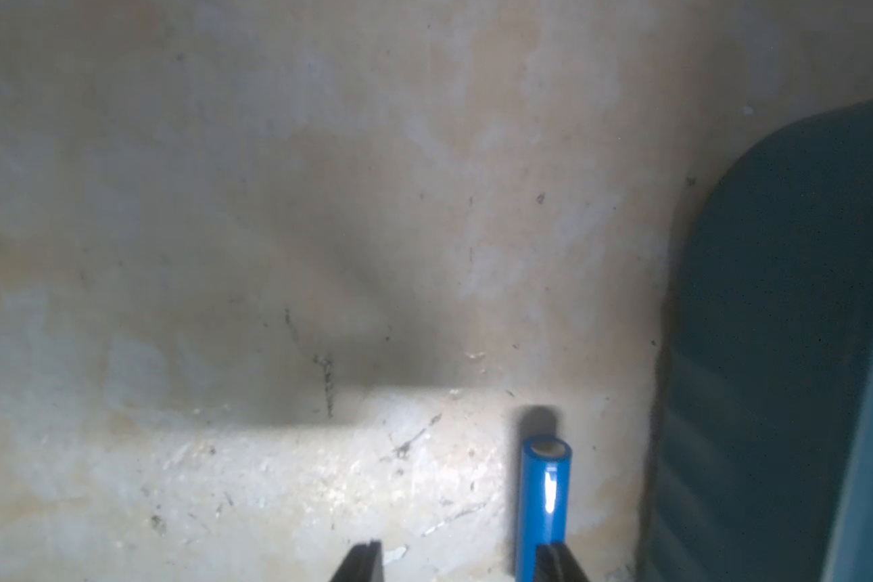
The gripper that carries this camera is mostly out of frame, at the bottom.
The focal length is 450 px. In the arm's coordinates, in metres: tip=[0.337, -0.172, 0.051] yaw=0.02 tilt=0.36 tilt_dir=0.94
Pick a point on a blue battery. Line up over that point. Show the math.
Blue battery: at (547, 453)
Spot straight below the gripper: (445, 470)
Offset right in the image ~ 0.026 m
Offset up in the image ~ 0.006 m
Image right, in the arm's axes = (cos(yaw), sin(yaw)) = (cos(0.02), sin(0.02)) = (1.000, 0.020)
Image up, in the arm's axes = (-sin(yaw), cos(yaw)) = (-0.020, 1.000)
Move = offset right * image right + offset up * image up = 0.026 * (1.000, 0.020) + 0.006 * (-0.020, 1.000) = (0.026, 0.007) m
Target = tip + move = (0.337, -0.172) + (0.026, 0.007) = (0.363, -0.165) m
Distance to move = sqrt(0.026**2 + 0.007**2) = 0.027 m
Lined up to begin with (within 0.02 m)? 0.027 >= 0.02, so no
